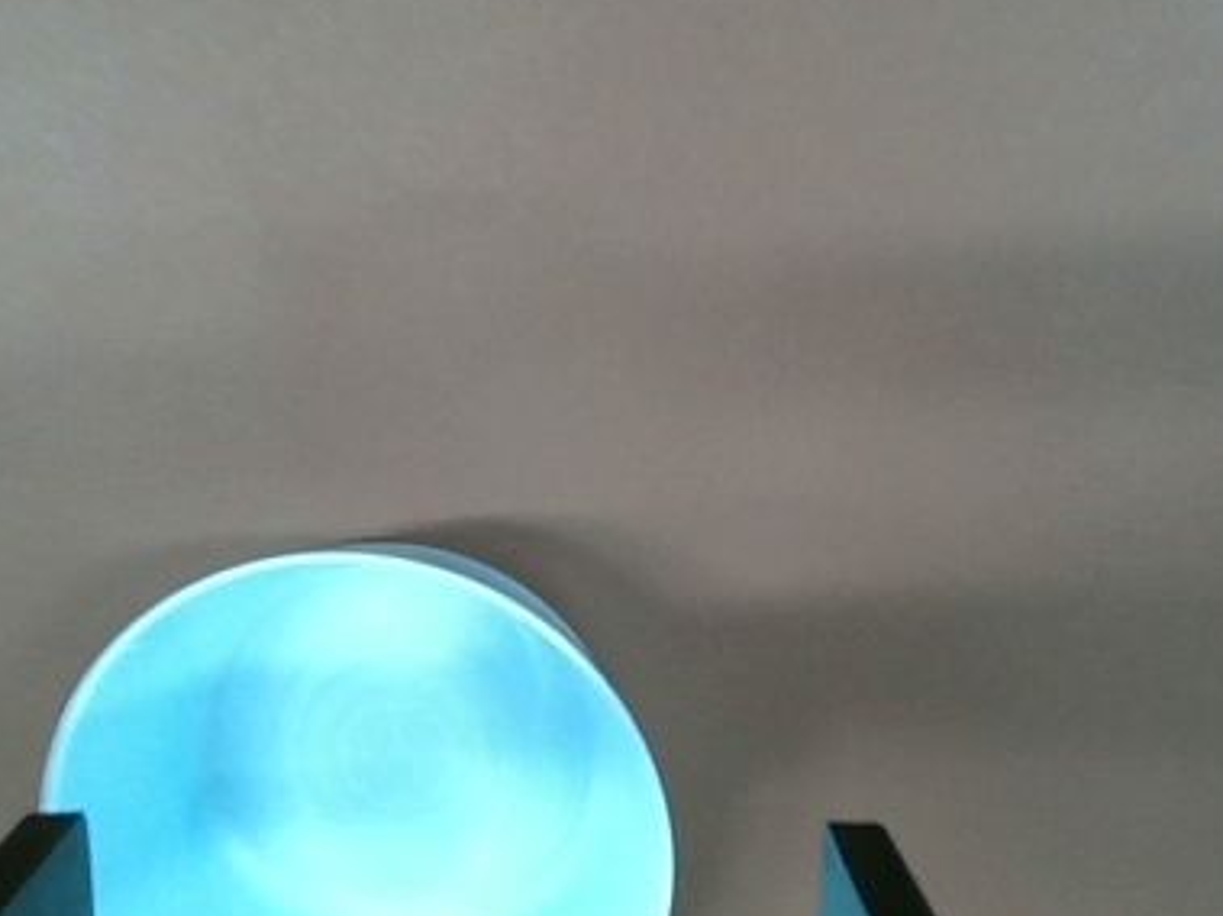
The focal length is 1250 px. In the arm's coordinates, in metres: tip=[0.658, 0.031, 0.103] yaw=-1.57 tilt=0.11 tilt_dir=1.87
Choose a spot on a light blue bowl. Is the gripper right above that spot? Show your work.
Light blue bowl: at (366, 791)
Going straight down, the gripper lands at: (544, 605)
Error right in the image ≈ -0.040 m
Error up in the image ≈ -0.043 m
Image right, in the arm's axes = (cos(yaw), sin(yaw)) = (cos(-1.57), sin(-1.57)) = (0.001, -1.000)
Image up, in the arm's axes = (-sin(yaw), cos(yaw)) = (1.000, 0.001)
Move = error right × image right + error up × image up = -0.040 × (0.001, -1.000) + (-0.043) × (1.000, 0.001) = (-0.043, 0.040) m
Goal = tip + move = (0.658, 0.031) + (-0.043, 0.040) = (0.615, 0.071) m
Length of the move = √((-0.043)² + 0.040²) = 0.059 m
Lined up (within 0.02 m)? 0.059 ≥ 0.02, so no
